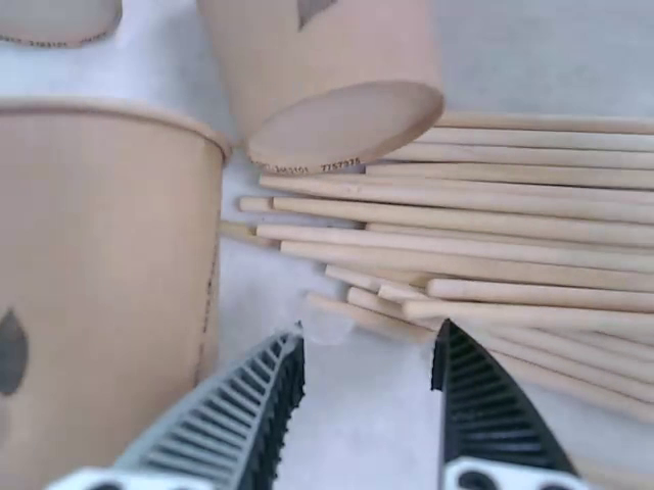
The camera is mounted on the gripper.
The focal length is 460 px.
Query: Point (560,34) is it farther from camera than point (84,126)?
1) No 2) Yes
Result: 2
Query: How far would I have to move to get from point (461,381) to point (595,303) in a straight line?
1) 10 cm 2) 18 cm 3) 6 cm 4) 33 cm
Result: 3
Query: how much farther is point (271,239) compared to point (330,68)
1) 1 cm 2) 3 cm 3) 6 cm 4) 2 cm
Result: 3
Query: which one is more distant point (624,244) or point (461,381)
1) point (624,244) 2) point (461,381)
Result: 1
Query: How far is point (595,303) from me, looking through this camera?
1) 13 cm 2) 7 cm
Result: 1
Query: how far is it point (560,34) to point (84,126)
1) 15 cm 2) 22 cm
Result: 1
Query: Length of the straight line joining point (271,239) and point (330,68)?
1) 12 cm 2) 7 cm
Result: 2
